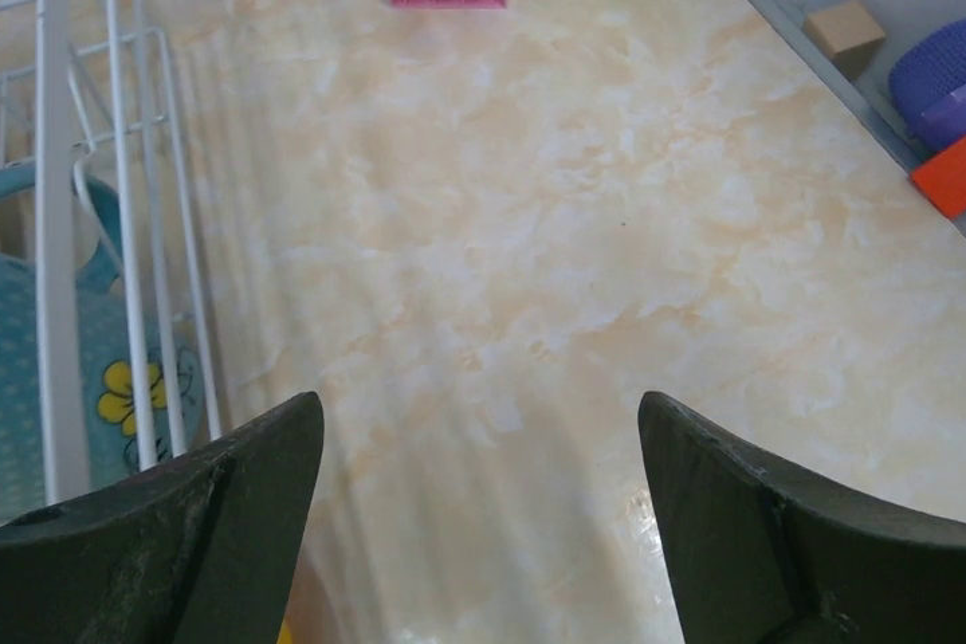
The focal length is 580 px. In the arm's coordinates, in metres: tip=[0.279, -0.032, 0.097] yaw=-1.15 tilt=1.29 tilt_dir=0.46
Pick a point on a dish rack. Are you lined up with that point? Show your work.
Dish rack: at (39, 114)
Going straight down, the gripper lands at: (509, 467)
Error right in the picture ≈ -0.117 m
Error up in the picture ≈ 0.072 m
Picture right, in the arm's axes = (cos(yaw), sin(yaw)) = (cos(-1.15), sin(-1.15)) = (0.408, -0.913)
Picture up, in the arm's axes = (-sin(yaw), cos(yaw)) = (0.913, 0.408)
Move = error right * picture right + error up * picture up = -0.117 * (0.408, -0.913) + 0.072 * (0.913, 0.408) = (0.018, 0.136) m
Target = tip + move = (0.279, -0.032) + (0.018, 0.136) = (0.297, 0.104) m
Length of the move = sqrt(0.018^2 + 0.136^2) = 0.137 m
Lined up (within 0.02 m)? 0.137 >= 0.02, so no
